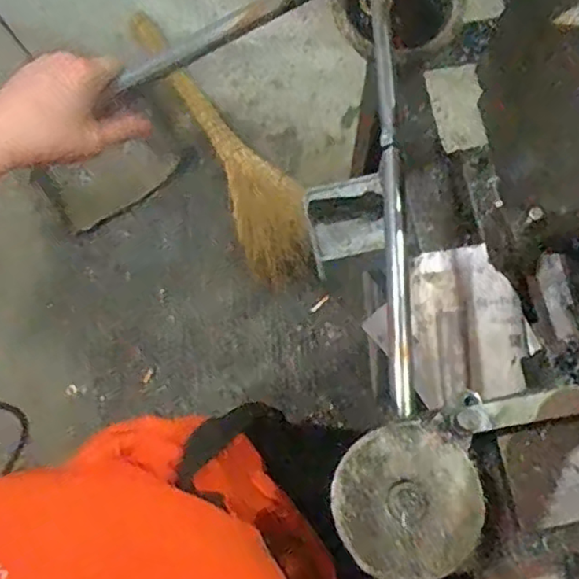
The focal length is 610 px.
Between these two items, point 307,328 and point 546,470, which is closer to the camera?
point 546,470

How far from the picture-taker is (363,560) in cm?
40.6

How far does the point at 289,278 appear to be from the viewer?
137.3 centimetres

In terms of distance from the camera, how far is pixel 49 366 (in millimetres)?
1326

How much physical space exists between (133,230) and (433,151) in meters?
0.913

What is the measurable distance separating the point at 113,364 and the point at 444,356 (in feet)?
3.036

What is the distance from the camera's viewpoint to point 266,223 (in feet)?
4.476

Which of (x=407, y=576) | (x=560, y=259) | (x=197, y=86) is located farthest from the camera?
(x=197, y=86)

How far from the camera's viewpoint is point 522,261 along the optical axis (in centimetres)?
50.5

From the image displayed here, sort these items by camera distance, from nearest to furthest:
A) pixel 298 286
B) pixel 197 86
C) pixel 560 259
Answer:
pixel 560 259, pixel 298 286, pixel 197 86

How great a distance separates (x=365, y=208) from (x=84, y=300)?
2.869ft

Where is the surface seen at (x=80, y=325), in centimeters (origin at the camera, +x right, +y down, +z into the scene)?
(-45.9, 7.8, 135.5)

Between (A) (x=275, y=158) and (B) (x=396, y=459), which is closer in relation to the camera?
(B) (x=396, y=459)

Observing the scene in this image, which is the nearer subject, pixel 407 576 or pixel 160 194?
pixel 407 576

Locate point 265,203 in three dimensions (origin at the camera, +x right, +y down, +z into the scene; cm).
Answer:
(-5.5, -19.8, 141.1)

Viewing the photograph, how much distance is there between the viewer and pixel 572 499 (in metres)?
0.420

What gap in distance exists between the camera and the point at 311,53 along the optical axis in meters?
1.460

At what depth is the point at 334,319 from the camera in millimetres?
1370

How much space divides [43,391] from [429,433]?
1076mm

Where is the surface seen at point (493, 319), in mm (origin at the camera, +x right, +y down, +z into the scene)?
(198, 28, 591)

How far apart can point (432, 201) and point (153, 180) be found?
912 mm

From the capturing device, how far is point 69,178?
1.423 metres

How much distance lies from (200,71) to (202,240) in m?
0.422
